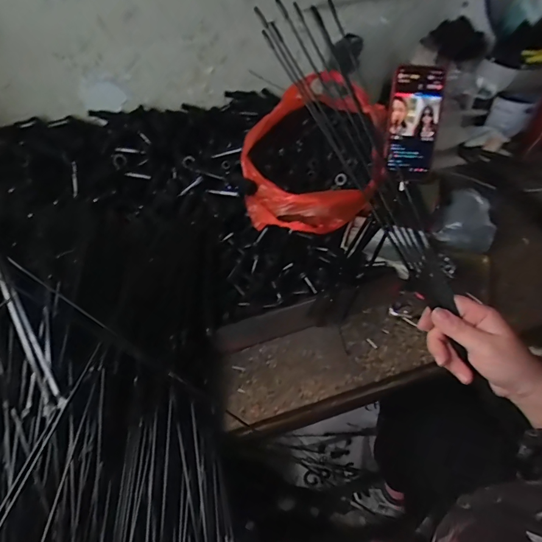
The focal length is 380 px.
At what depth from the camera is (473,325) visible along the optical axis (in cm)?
35.3

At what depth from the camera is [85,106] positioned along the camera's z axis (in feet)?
2.475

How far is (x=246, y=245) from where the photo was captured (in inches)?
23.40

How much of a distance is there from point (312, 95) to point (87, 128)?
0.479m

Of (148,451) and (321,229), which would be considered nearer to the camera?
(148,451)

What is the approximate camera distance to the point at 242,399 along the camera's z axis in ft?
1.565

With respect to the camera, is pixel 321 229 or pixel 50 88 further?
pixel 50 88

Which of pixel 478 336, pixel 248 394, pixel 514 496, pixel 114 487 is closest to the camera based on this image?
pixel 514 496

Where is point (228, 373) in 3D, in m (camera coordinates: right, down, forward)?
(-0.056, 0.135, 0.500)

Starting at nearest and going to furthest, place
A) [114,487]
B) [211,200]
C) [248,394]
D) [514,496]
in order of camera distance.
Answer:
[514,496] → [114,487] → [248,394] → [211,200]

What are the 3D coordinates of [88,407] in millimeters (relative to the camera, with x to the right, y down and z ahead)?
(-192, 144, 396)

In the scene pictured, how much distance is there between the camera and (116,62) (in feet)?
2.357

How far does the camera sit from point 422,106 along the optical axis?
565 mm

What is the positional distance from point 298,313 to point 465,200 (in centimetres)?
35.5

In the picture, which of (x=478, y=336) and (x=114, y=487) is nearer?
(x=478, y=336)

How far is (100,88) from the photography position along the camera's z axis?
74.7 centimetres

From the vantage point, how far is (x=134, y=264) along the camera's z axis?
1.663ft

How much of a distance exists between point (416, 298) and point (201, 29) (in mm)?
640

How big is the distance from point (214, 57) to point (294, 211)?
41.2cm

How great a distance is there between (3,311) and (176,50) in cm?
57.6

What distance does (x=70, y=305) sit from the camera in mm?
416

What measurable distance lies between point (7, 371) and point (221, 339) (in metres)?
0.243

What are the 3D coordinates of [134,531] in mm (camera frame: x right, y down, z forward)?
(-134, 255, 370)
